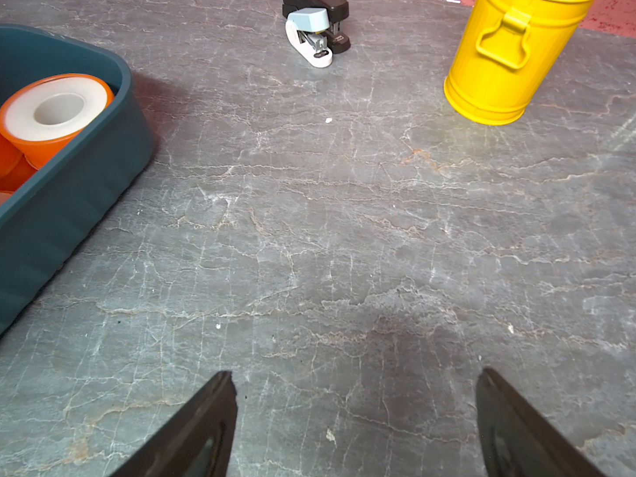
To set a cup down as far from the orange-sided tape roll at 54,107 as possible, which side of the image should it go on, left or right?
right
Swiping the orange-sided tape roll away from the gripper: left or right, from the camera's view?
left
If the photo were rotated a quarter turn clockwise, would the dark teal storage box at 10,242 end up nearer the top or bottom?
top
